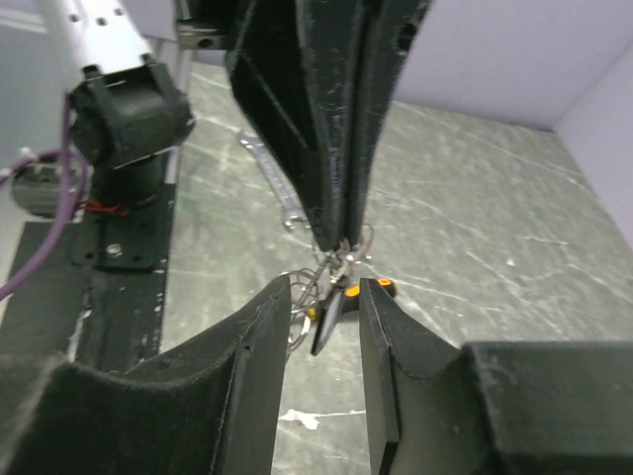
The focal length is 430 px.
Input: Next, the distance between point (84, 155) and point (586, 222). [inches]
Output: 28.0in
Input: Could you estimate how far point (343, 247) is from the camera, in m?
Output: 0.167m
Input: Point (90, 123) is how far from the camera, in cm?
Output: 34.8cm
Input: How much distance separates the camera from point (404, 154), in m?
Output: 0.646m
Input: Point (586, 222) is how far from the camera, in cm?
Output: 67.8cm
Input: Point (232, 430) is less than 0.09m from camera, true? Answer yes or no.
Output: yes
